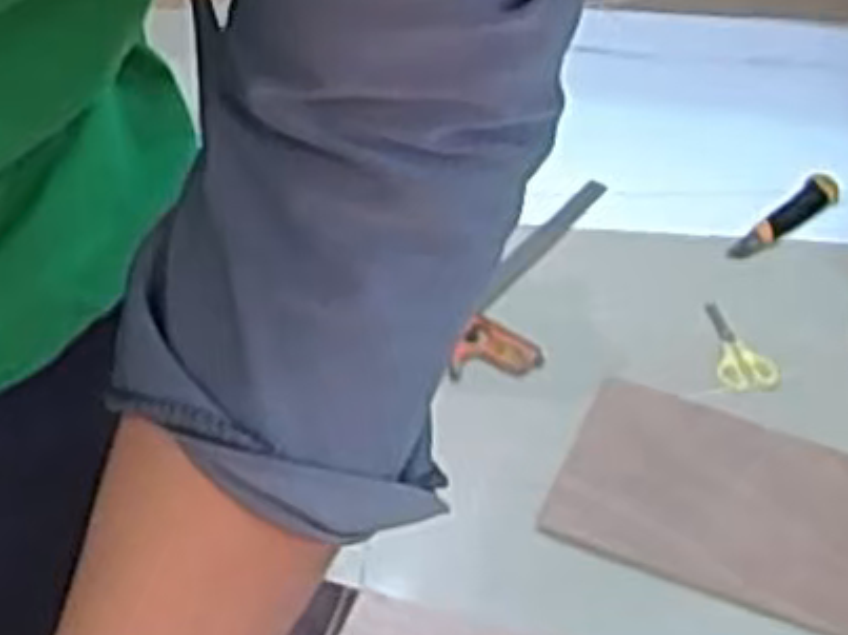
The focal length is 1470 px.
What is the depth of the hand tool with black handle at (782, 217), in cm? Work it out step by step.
Edge pixels: (740, 260), (833, 177)
Physical span ≈ 14.1 cm
Apparent span = √((833 - 740)² + (260 - 177)²) = 125 px
Distance from the camera = focal length · physical span / apparent span = 1470 · 14.1 / 125 = 165.8 cm
